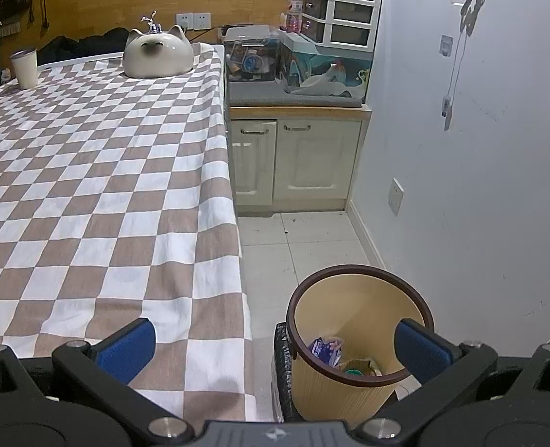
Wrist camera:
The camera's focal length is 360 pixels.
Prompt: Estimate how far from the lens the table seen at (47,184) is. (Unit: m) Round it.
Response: ~0.39 m.

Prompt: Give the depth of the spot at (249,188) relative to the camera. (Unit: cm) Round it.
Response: ~150 cm.

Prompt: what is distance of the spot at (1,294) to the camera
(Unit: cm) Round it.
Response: ~25 cm.

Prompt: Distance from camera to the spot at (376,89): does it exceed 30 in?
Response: Yes.

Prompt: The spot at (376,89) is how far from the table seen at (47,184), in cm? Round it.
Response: ~121 cm.

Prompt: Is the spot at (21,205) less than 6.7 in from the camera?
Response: No.

